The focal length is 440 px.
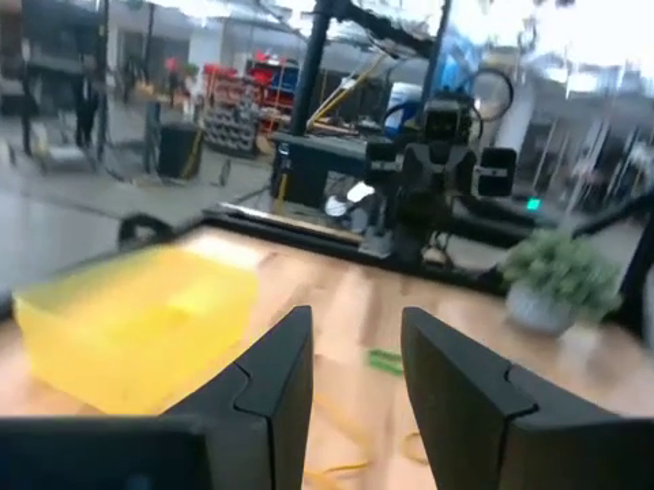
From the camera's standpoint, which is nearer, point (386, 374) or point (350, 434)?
point (350, 434)

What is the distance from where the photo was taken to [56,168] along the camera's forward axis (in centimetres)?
307.4

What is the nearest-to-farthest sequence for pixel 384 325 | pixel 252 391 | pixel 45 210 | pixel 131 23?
pixel 252 391, pixel 384 325, pixel 45 210, pixel 131 23

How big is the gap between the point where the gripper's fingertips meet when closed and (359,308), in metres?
0.336

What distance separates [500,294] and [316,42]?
87.7cm

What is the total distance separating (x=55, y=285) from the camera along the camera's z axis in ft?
1.033

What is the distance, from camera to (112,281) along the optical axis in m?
0.356

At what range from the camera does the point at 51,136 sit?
3369 mm

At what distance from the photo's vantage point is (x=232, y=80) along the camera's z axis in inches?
137.02

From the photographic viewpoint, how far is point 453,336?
8.7 cm

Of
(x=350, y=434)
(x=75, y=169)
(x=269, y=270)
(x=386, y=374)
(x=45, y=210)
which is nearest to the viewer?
(x=350, y=434)

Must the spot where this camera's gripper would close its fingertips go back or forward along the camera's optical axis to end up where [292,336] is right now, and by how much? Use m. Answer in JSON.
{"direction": "back", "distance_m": 0.023}

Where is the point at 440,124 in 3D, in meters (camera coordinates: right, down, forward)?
(0.137, -0.145, 0.535)

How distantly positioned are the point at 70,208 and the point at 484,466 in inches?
111.52

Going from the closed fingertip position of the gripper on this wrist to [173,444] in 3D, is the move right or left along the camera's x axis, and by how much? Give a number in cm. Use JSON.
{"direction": "left", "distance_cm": 2.0}

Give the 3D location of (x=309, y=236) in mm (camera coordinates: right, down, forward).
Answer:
(-23, -12, 600)

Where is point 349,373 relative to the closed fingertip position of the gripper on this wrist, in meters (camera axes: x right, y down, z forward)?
(0.010, 0.082, 0.239)

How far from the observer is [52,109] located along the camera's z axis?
348.9cm

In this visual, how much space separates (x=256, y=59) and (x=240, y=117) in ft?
1.518

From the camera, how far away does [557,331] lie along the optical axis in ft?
1.558

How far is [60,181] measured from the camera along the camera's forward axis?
9.293 feet

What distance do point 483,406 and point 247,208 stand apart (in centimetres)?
59.7

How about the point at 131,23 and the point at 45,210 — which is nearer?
the point at 45,210

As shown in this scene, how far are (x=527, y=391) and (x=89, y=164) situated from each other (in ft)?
12.196

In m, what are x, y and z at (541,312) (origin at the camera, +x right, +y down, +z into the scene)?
(0.243, 0.077, 0.502)

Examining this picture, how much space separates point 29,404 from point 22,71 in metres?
4.063

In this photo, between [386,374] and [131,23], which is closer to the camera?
[386,374]
